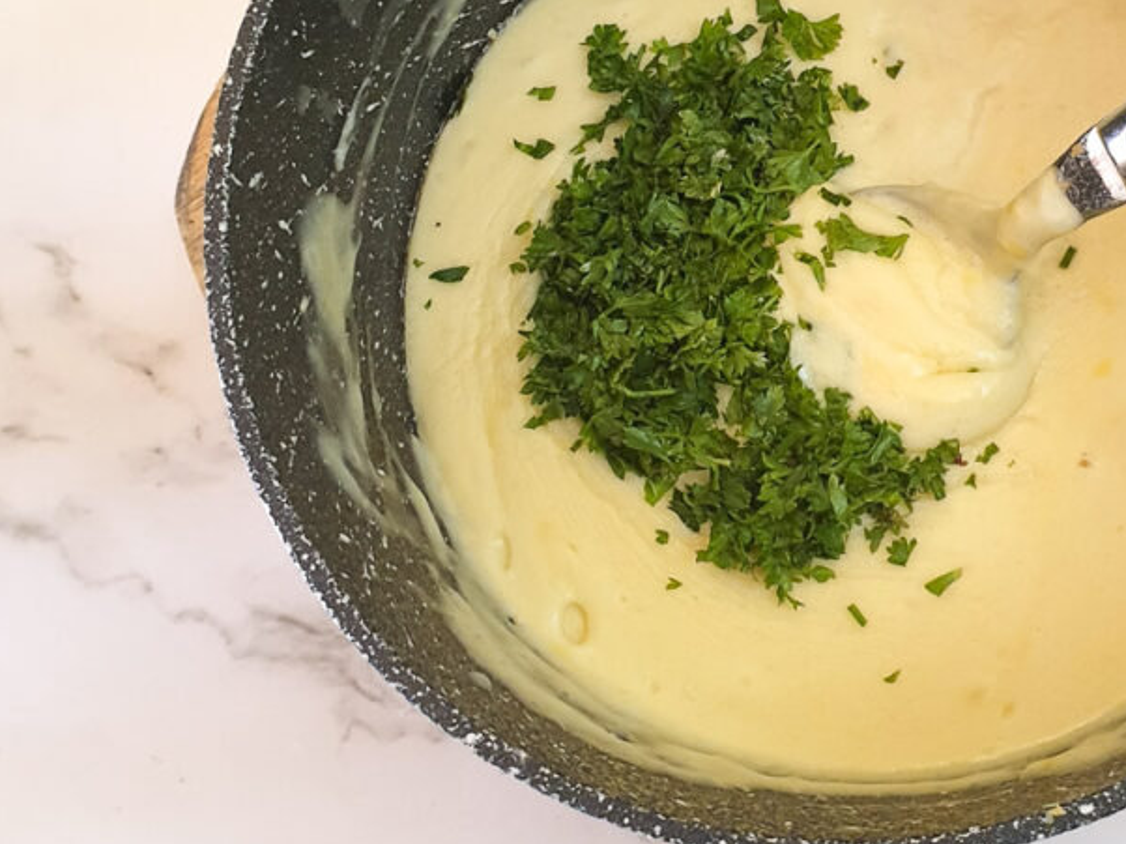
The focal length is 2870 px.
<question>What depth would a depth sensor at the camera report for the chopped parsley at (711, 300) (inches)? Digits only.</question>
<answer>17.9</answer>
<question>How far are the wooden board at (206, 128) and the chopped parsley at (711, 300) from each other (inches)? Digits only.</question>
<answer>3.2</answer>
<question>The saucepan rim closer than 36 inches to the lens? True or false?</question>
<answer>True</answer>
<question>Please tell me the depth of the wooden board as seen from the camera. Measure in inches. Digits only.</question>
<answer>17.3</answer>
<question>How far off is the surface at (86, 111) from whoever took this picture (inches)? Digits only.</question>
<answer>19.4</answer>
